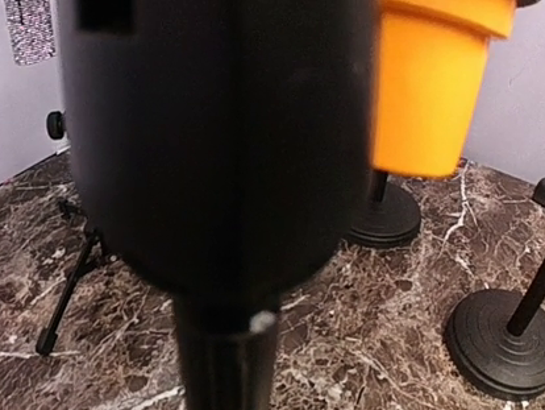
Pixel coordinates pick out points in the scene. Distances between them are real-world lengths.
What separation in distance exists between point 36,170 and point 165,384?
0.362m

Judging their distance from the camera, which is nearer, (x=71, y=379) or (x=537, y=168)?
(x=71, y=379)

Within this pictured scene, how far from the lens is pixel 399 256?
434mm

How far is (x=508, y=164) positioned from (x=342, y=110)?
2.345 ft

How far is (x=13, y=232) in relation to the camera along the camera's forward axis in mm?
426

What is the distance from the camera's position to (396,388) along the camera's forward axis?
314 mm

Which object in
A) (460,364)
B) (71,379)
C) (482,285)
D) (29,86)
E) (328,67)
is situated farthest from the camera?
(29,86)

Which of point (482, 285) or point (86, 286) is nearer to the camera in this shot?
point (86, 286)

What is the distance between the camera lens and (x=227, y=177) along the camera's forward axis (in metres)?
0.038

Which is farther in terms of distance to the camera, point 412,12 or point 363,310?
point 363,310

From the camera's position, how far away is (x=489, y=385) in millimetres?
305

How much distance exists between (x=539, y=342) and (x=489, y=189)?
0.868 ft

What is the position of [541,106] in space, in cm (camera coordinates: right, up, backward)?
(40.0, 14.3, -57.7)

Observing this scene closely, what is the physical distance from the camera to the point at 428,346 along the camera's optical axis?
1.138 feet

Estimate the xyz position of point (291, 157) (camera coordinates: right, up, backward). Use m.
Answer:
(0.002, 0.004, -0.038)

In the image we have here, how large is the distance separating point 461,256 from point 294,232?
445mm

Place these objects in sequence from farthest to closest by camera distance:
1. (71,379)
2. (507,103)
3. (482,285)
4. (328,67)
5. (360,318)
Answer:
(507,103) > (482,285) > (360,318) > (71,379) > (328,67)

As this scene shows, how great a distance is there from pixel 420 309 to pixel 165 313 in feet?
0.725

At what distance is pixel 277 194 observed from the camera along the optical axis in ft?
0.128

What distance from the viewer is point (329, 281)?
0.402 meters

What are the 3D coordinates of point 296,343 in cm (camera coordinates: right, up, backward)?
(2.1, -10.9, -34.6)

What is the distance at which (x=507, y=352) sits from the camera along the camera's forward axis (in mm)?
318

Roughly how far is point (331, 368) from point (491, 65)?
0.506 meters
